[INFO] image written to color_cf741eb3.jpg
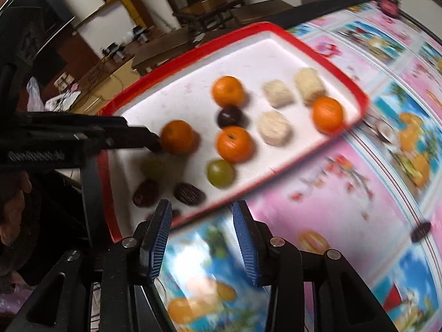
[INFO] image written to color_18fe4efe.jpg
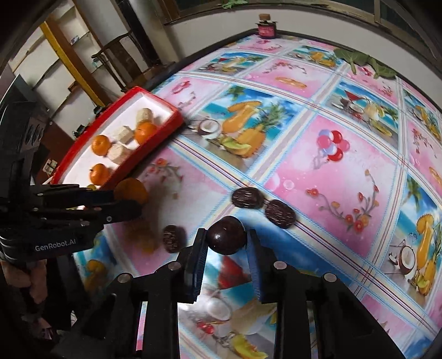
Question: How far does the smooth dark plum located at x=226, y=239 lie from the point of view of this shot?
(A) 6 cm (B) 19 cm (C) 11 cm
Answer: C

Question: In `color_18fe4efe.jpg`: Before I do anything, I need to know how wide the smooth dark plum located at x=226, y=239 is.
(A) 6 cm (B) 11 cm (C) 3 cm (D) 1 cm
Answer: C

